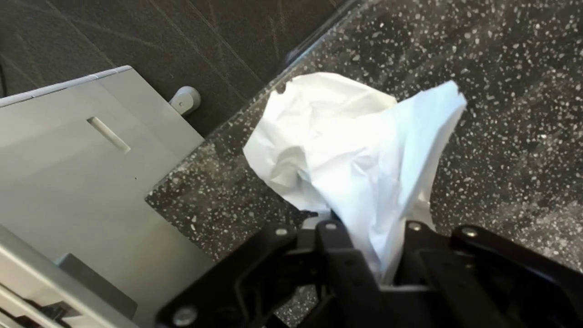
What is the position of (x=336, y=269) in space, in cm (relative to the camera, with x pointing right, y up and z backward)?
(1.2, -2.9, -9.4)

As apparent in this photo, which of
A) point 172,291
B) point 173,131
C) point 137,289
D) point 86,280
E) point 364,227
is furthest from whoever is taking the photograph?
point 173,131

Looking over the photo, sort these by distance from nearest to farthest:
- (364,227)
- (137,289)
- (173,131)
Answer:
(364,227) < (137,289) < (173,131)

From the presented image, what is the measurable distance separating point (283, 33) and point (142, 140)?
498mm

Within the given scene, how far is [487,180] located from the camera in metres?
0.207

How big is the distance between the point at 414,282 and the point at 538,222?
0.525 feet

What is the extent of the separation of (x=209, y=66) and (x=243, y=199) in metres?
0.904

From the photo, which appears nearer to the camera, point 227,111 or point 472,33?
point 472,33

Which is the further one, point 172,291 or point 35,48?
point 35,48

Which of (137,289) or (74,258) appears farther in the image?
(137,289)

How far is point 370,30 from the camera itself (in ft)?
0.571

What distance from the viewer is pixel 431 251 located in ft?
0.351

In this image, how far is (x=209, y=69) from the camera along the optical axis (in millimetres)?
1036

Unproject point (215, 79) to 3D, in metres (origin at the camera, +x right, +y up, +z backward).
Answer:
(-0.243, 0.272, -1.045)

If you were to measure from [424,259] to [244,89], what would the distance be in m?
1.006

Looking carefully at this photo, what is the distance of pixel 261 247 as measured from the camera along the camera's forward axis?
0.365ft

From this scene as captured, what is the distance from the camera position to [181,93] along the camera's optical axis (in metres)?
1.038

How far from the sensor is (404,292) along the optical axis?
9.5 centimetres

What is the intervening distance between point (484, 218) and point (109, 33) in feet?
3.703

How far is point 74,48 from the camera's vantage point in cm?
103.3

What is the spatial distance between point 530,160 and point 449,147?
50 mm

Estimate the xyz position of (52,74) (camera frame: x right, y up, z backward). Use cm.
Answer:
(-76.9, 29.4, -107.1)

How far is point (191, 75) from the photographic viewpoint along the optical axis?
3.428 ft
